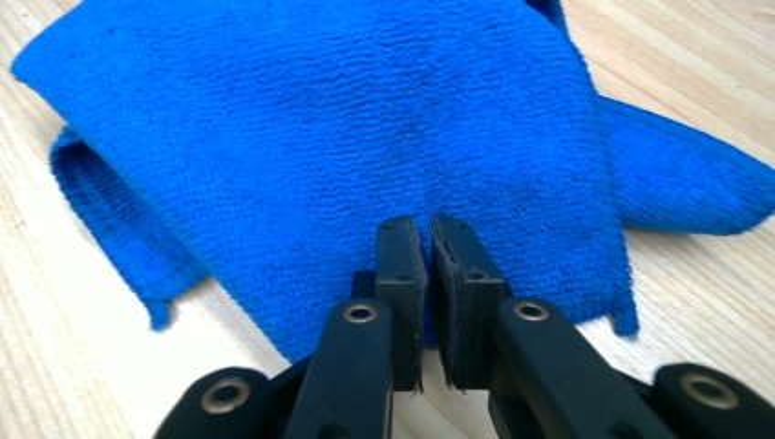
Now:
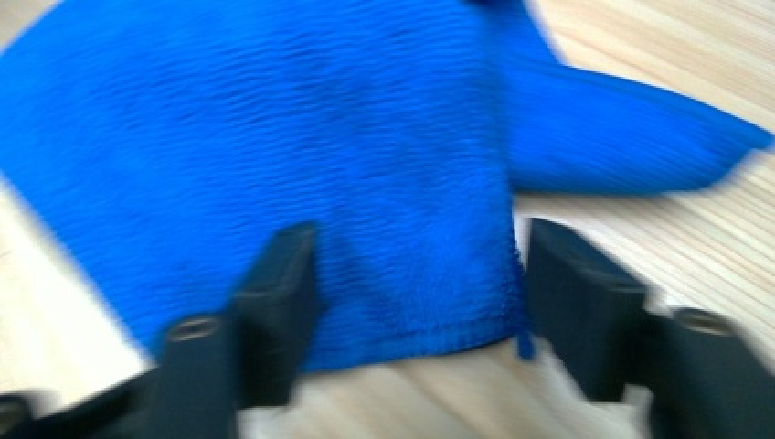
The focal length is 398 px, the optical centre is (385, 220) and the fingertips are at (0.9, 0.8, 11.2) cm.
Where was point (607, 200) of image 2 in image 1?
[629, 234]
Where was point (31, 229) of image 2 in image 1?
[63, 199]
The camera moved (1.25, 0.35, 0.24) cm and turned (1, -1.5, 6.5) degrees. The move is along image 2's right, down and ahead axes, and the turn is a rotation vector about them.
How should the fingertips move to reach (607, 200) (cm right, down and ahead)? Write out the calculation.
Same point in image 1: (629, 234)
Lens distortion: small
With the camera's turn undone = (629, 234) rotated by (-1, 1.5, -6.5) degrees = (644, 212)
Parallax in x = 644 − 607 = 37 px
Pixels from centre = 644 − 385 = 259 px
Depth = (focal length × move right − pixels from centre × move ahead) ÷ parallax = (398 × 1.25 − 259 × 0.24) ÷ 37 = (497.5 − 62.16) ÷ 37 = 435.34 ÷ 37 = 11.8 cm
Right of the camera = (x − centre x) × depth ÷ focal length = (607 − 385) × 11.8 ÷ 398 = 6.6 cm
Down from the camera = (y − centre y) × depth ÷ focal length = (200 − 220) × 11.8 ÷ 398 = -0.6 cm
From the fingertips = (right, down, depth) − fingertips = (6.6, -0.6, 11.8) − (0.9, 0.8, 11.2) = (5.7, -1.4, 0.6) cm
Between the fingers? no
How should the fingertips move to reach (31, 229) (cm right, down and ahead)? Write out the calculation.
Same point in image 1: (63, 199)
Lens distortion: small
With the camera's turn undone = (63, 199) rotated by (-1, 1.5, -6.5) degrees = (80, 242)
Parallax in x = 80 − 31 = 49 px
Pixels from centre = 80 − 385 = -305 px
Depth = (focal length × move right − pixels from centre × move ahead) ÷ parallax = (398 × 1.25 − (-305) × 0.24) ÷ 49 = (497.5 − (-73.2)) ÷ 49 = 570.7 ÷ 49 = 11.6 cm
Right of the camera = (x − centre x) × depth ÷ focal length = (31 − 385) × 11.6 ÷ 398 = -10.3 cm
Down from the camera = (y − centre y) × depth ÷ focal length = (229 − 220) × 11.6 ÷ 398 = 0.3 cm
From the fingertips = (right, down, depth) − fingertips = (-10.3, 0.3, 11.6) − (0.9, 0.8, 11.2) = (-11.2, -0.5, 0.4) cm
Between the fingers? no
